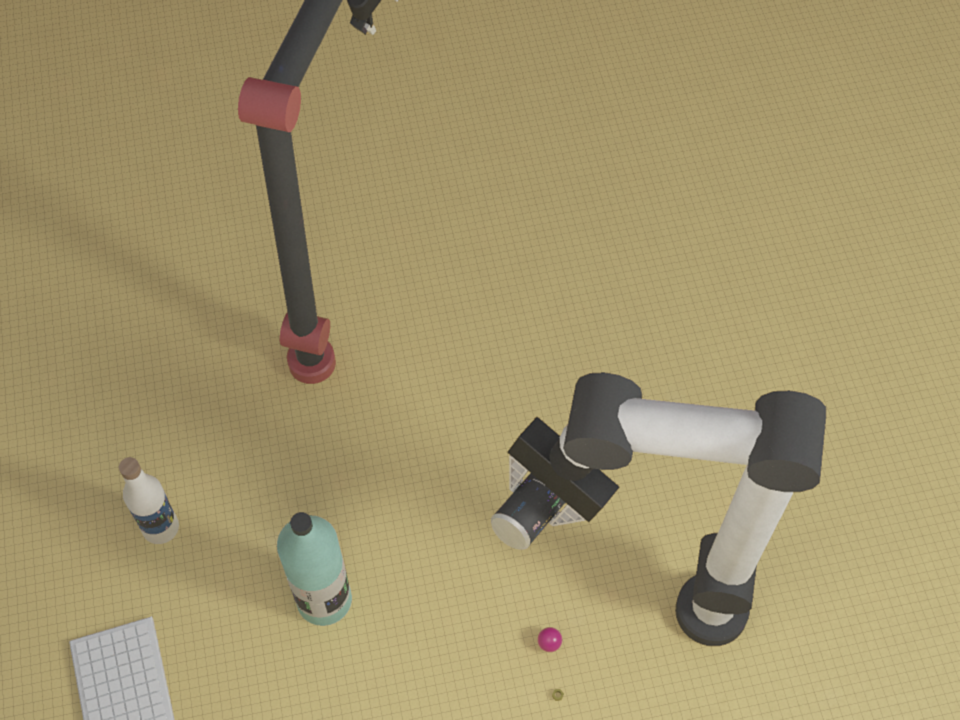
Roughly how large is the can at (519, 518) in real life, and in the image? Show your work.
Physical size: about 9.6 cm
Endpoints: (502, 540), (547, 487)
Apparent size = sqrt((547 - 502)^2 + (540 - 487)^2) = 70 px
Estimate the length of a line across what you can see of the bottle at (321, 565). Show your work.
Physical size: about 8.3 cm
Endpoints: (287, 577), (342, 559)
Apparent size = sqrt((342 - 287)^2 + (577 - 559)^2) = 58 px
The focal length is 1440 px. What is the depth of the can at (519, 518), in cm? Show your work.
Distance = focal length * physical size / apparent size = 1440 * 9.6 / 70 = 197.5 cm
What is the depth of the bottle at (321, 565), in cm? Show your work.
Distance = focal length * physical size / apparent size = 1440 * 8.3 / 58 = 206.1 cm
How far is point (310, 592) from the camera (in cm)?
212.6
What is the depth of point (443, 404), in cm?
244.6
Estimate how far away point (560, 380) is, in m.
2.467
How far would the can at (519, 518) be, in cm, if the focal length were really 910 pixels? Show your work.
Distance = focal length * physical size / apparent size = 910 * 9.6 / 70 = 124.8 cm
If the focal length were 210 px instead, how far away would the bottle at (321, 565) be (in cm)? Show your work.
Distance = focal length * physical size / apparent size = 210 * 8.3 / 58 = 30.1 cm
